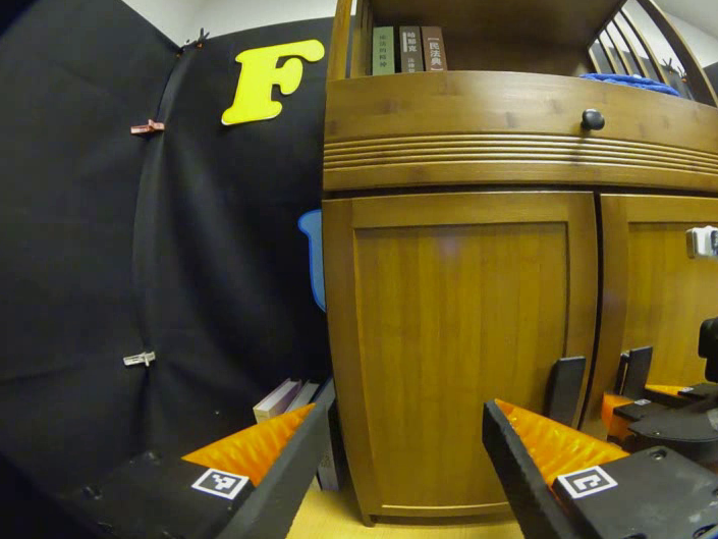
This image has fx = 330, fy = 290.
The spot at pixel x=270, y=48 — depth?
I'd estimate 77.5 cm.
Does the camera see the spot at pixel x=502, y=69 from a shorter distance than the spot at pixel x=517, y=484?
No.
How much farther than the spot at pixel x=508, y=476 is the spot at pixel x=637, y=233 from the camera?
Approximately 16.3 cm.
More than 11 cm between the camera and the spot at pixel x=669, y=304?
Yes.
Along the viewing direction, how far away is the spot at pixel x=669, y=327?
Roughly 24.6 cm from the viewpoint.
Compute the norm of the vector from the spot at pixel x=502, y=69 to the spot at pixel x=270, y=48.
About 70.4 cm.
